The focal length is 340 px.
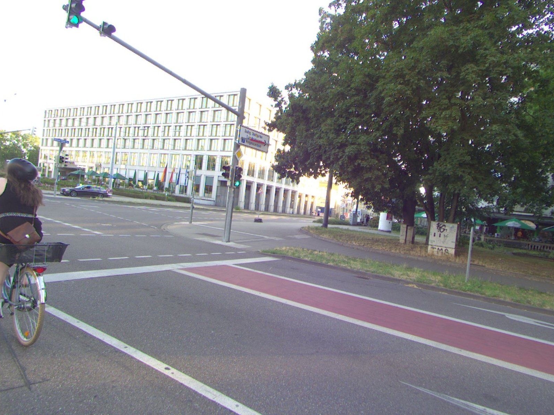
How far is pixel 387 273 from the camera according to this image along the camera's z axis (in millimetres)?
10347

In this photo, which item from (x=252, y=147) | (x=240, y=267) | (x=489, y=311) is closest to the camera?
(x=489, y=311)

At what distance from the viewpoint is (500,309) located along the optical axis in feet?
26.0

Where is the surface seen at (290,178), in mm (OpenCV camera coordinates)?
(743, -1540, 18825)

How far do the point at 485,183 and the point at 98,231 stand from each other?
1445cm

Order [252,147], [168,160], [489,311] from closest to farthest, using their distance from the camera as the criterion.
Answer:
[489,311] < [252,147] < [168,160]

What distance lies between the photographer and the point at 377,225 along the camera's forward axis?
4181 centimetres

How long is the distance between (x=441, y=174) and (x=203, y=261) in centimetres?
913

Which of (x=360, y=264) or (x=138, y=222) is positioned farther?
(x=138, y=222)

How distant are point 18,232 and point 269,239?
46.5 feet

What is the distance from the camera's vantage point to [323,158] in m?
15.4

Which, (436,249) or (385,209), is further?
(385,209)

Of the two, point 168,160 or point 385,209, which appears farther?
point 168,160

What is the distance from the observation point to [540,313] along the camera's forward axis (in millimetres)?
7985

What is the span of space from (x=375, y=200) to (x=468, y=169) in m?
8.49

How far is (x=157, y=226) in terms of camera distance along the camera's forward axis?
18.2 m

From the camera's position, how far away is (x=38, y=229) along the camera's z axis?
3423mm

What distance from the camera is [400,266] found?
40.6 feet

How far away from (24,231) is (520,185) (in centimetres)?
1871

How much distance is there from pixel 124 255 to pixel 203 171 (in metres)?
66.1

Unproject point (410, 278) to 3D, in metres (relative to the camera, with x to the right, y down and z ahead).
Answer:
(4.00, 2.05, 10.03)

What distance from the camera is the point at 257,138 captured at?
594 inches

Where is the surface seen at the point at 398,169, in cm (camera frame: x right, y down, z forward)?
(651, -196, 1811)
